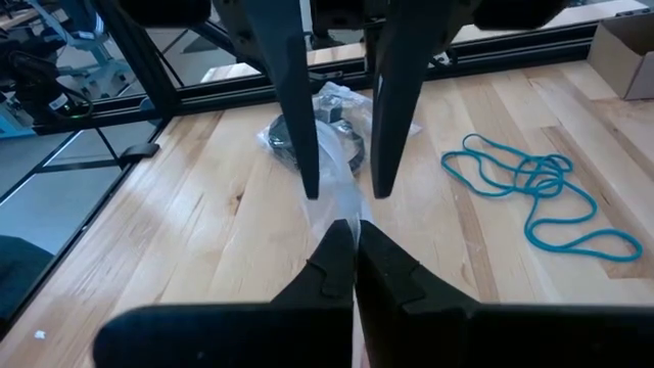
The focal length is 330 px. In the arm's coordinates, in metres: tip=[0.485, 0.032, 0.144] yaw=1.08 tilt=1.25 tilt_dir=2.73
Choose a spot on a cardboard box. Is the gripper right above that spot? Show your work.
Cardboard box: pixel (620, 56)
Spot straight below the gripper: below the picture
Gap right in the picture ≈ 0.296 m
Gap up in the picture ≈ 0.297 m
Picture right, in the arm's axes = (cos(yaw), sin(yaw)) = (cos(1.08), sin(1.08)) = (0.471, 0.882)
Picture up, in the arm's axes = (-sin(yaw), cos(yaw)) = (-0.882, 0.471)
Move = gap right * picture right + gap up * picture up = 0.296 * (0.471, 0.882) + 0.297 * (-0.882, 0.471) = (-0.123, 0.401) m
New position = tip + move = (0.485, 0.032) + (-0.123, 0.401) = (0.362, 0.433) m
Distance to move = sqrt((-0.123)^2 + 0.401^2) = 0.419 m
Lined up (within 0.02 m)? 0.419 >= 0.02, so no
